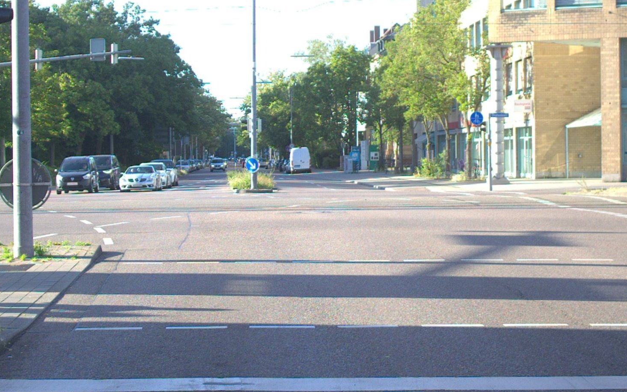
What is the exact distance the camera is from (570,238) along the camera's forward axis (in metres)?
22.1

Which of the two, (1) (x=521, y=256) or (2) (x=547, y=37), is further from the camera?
(2) (x=547, y=37)

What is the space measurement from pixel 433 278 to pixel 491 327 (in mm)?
4132

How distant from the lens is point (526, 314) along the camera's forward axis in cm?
1315

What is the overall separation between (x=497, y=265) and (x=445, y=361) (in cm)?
760

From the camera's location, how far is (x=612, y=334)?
11.8m

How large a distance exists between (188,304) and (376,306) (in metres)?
1.76

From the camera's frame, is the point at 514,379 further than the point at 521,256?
No

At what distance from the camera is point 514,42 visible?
72.0 meters

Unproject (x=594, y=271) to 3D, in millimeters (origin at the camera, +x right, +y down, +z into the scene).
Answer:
(3258, 870, 17163)

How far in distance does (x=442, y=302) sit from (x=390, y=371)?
12.8 feet

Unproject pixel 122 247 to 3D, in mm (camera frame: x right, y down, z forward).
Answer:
(-2731, 731, 21009)

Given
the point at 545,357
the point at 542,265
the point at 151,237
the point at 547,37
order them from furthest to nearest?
the point at 547,37
the point at 151,237
the point at 542,265
the point at 545,357

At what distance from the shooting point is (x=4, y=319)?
11.6 meters

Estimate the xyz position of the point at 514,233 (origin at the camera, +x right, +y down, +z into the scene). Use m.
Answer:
(3.15, 0.58, 23.10)

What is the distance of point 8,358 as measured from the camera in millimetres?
10576

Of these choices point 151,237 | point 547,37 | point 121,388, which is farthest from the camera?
point 547,37

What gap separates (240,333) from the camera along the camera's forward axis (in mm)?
11882

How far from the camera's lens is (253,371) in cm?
1001

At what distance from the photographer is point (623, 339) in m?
11.6

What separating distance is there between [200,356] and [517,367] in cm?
226

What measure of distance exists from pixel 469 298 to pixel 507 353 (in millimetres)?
3517

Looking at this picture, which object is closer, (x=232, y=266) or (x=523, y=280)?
(x=523, y=280)
